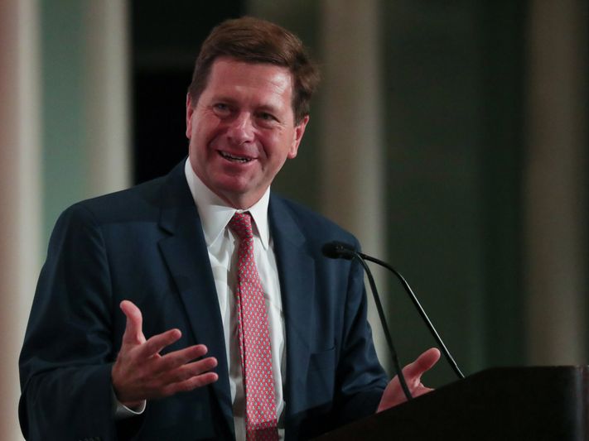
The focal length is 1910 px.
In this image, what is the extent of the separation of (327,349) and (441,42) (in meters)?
7.22

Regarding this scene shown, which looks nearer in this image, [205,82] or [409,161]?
[205,82]

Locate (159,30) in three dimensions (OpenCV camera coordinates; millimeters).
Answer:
(-785, -1108, 11134)

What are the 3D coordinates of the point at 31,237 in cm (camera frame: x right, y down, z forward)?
(-99, 7, 722)

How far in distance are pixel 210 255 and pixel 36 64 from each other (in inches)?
141

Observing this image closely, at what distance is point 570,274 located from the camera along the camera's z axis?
34.8 ft

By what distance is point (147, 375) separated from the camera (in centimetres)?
305

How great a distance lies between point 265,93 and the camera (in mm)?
4094

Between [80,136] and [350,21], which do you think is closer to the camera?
[80,136]

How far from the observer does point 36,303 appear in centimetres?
371

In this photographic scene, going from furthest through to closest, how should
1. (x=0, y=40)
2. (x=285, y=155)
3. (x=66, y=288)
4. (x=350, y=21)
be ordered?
1. (x=350, y=21)
2. (x=0, y=40)
3. (x=285, y=155)
4. (x=66, y=288)

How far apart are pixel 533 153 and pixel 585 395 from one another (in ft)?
26.5

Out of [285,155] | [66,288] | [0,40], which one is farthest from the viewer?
[0,40]

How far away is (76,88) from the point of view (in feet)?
25.4

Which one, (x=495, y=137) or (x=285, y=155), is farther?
(x=495, y=137)

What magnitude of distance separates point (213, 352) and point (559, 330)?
698 cm

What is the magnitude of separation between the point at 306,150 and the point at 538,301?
1613 millimetres

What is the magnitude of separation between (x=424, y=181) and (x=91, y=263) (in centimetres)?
761

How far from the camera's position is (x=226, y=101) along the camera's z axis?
13.3 ft

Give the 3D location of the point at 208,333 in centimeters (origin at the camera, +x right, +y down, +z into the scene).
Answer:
(-17, 22, 372)

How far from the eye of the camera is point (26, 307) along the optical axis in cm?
721

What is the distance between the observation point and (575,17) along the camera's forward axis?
10614 mm

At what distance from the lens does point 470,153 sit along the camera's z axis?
1125 cm
